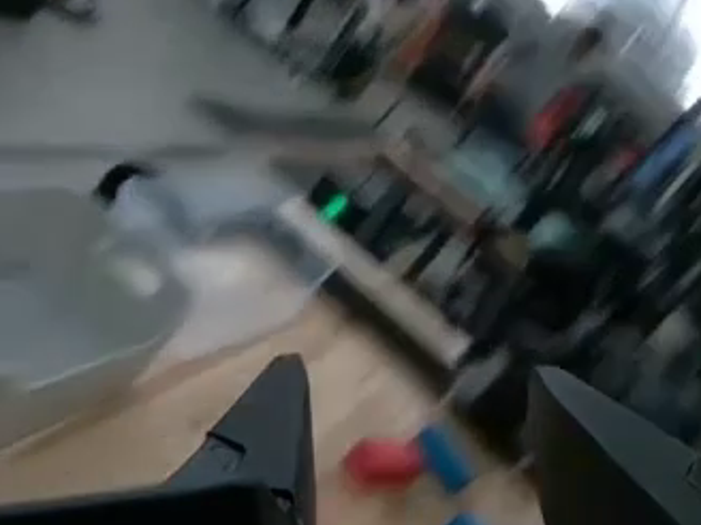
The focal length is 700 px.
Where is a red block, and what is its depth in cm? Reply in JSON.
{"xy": [385, 464], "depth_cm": 55.9}
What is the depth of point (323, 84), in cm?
521.6
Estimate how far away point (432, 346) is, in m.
0.84
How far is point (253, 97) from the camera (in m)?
4.69
